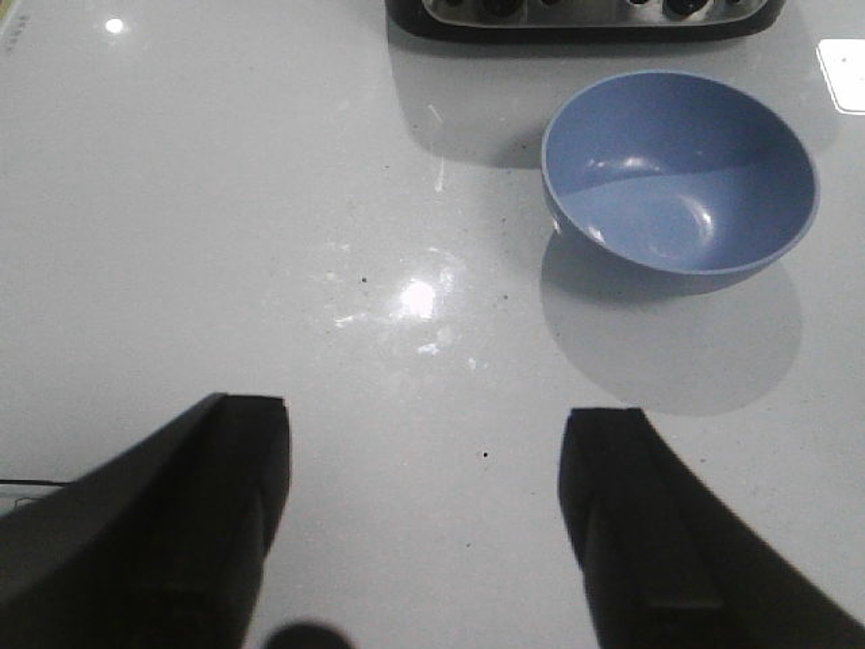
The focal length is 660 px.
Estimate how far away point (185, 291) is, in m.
0.364
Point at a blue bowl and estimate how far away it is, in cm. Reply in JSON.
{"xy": [671, 169], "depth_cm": 39.4}
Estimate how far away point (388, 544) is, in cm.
29.3
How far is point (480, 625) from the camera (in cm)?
27.6
